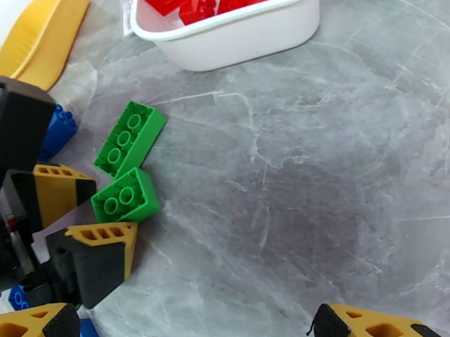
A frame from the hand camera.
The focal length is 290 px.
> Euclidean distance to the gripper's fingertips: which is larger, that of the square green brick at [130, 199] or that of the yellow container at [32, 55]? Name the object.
the yellow container
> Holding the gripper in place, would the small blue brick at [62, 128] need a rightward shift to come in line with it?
yes
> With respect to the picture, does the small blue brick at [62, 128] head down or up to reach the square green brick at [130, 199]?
down
